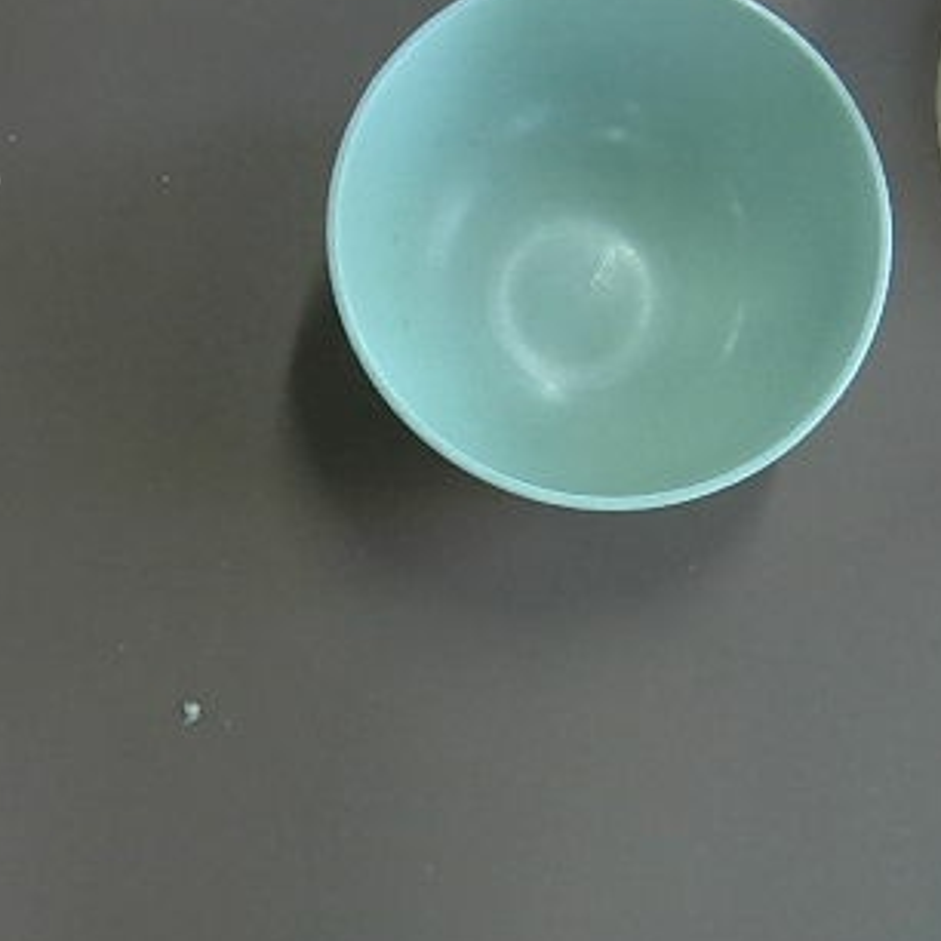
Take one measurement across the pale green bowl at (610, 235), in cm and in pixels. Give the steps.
True size: about 13.3 cm
Edges: (330, 235), (890, 235)
Size in pixels = 890 - 330 = 560 px
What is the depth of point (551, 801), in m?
0.38
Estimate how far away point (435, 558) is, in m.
0.39
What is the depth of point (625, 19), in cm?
35.2
